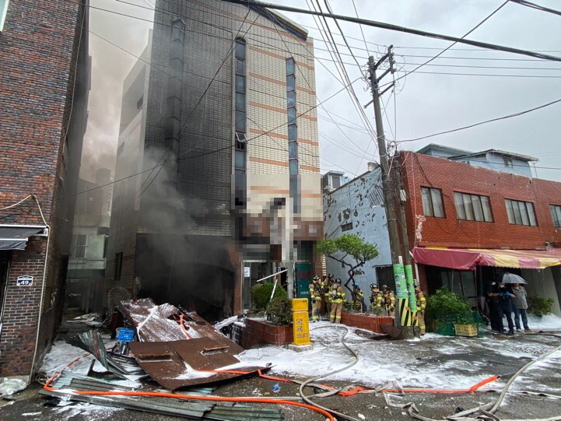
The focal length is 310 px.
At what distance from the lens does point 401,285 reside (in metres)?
8.50

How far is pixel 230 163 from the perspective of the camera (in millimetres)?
13695

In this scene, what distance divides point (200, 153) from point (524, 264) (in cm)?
1214

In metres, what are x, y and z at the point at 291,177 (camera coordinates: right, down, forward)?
(0.47, -1.40, 13.43)

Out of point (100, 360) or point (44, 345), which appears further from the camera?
point (44, 345)

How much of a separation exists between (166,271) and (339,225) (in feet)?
26.9

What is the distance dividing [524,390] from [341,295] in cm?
606

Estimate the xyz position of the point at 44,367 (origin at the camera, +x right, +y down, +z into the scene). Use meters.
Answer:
(-4.73, 3.15, 6.30)

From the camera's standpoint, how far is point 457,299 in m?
9.01

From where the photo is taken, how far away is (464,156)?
16378 millimetres

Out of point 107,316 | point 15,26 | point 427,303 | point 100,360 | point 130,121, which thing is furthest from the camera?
point 130,121

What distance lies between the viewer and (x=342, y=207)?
15394 millimetres

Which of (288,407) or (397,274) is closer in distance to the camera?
(288,407)

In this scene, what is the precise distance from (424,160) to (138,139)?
11.6 metres

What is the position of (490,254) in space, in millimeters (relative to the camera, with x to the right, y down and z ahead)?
(6728, 1417, 10103)

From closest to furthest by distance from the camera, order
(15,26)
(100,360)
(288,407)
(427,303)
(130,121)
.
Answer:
(288,407) → (100,360) → (15,26) → (427,303) → (130,121)

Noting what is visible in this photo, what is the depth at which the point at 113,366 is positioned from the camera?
542 centimetres

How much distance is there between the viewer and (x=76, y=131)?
10.3m

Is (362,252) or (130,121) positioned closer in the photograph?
(362,252)

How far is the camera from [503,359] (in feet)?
20.5

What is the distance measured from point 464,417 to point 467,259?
7346 mm

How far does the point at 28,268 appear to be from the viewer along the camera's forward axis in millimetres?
5694

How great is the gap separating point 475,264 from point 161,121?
12.1 m
